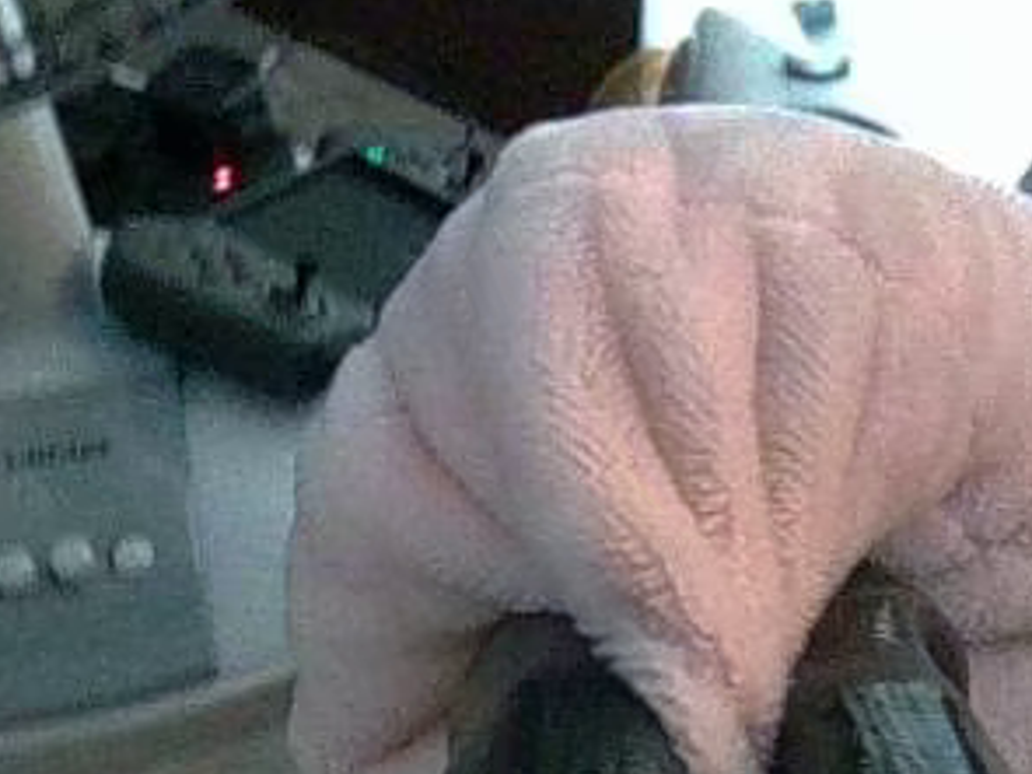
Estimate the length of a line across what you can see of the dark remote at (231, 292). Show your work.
True size ≈ 5.2 cm
Edges: (197, 365), (256, 242)
Size in pixels = √((256 - 197)² + (365 - 242)²) = 136 px
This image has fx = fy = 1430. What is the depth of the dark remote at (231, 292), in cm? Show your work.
Distance from the camera = focal length × true size / size in pixels = 1430 × 5.2 / 136 = 54.7 cm
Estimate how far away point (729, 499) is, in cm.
7.6
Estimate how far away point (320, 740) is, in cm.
11.7
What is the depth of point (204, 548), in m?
0.482
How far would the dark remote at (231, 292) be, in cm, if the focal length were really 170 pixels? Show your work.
Distance from the camera = focal length × true size / size in pixels = 170 × 5.2 / 136 = 6.5 cm
